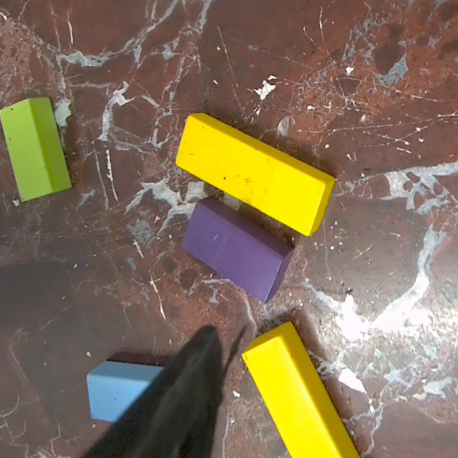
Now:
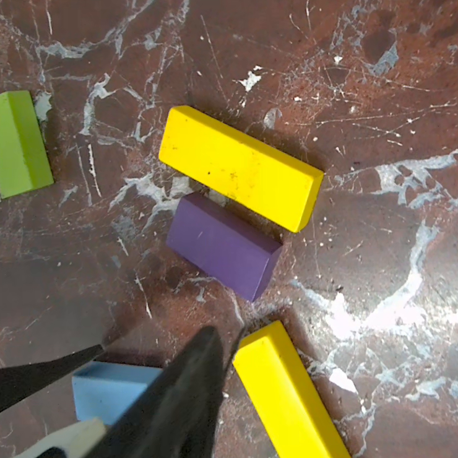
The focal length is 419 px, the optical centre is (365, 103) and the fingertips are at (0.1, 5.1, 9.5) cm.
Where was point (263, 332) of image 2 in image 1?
[275, 332]
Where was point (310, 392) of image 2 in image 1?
[320, 392]
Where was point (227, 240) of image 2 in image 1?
[241, 243]
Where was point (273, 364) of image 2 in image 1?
[285, 363]
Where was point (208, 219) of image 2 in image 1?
[222, 222]
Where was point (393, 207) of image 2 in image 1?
[401, 212]
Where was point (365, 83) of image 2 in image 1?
[375, 93]
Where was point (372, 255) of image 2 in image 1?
[381, 259]
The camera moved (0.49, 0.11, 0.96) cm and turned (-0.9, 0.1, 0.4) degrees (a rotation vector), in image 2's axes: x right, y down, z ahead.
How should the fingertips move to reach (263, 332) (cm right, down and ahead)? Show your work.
Same point in image 1: (275, 332)
Lens distortion: small, but non-square pixels can throw off triangulation
Estimated depth ~ 23.0 cm
Right of the camera ~ -5.6 cm
Down from the camera ~ 11.7 cm
Offset = (right, down, depth) - fingertips = (-5.6, 11.7, 23.0) - (0.1, 5.1, 9.5) = (-5.7, 6.6, 13.5) cm
If I closed now, would that point be between the fingertips? no
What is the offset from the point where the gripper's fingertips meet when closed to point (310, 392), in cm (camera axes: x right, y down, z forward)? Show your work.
Same point in image 1: (320, 392)
Lens distortion: small, but non-square pixels can throw off triangulation
Estimated depth ~ 22.7 cm
Right of the camera ~ -3.0 cm
Down from the camera ~ 14.6 cm
Offset = (right, down, depth) - fingertips = (-3.0, 14.6, 22.7) - (0.1, 5.1, 9.5) = (-3.1, 9.5, 13.2) cm
If I closed now, would that point be between the fingertips? no
